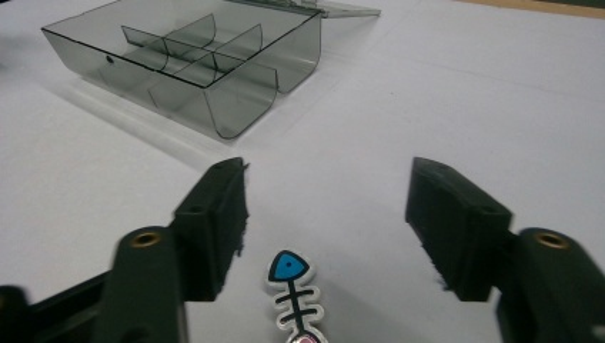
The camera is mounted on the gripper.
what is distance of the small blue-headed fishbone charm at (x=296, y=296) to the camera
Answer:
Approximately 0.123 meters
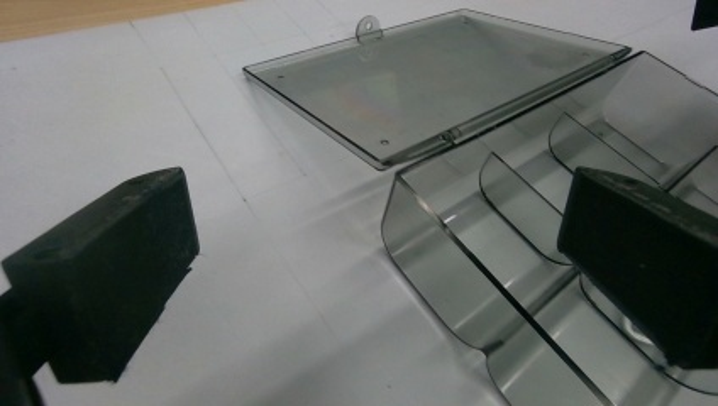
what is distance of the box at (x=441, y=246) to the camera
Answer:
Approximately 0.119 meters
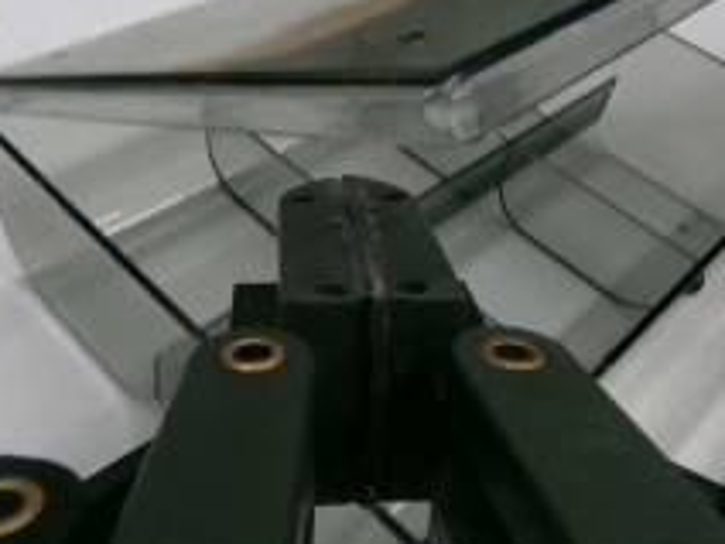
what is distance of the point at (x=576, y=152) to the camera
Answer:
Approximately 0.251 meters
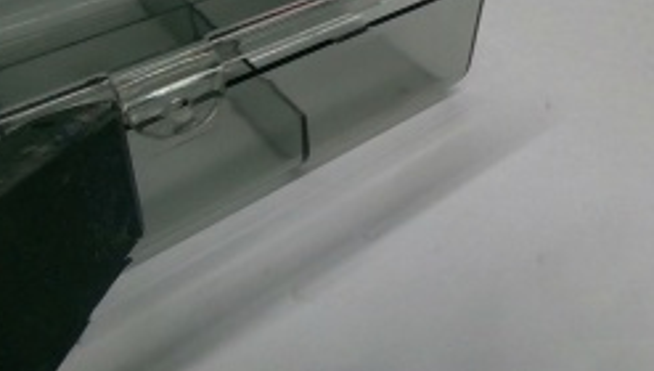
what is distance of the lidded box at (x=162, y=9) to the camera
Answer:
Approximately 0.198 meters
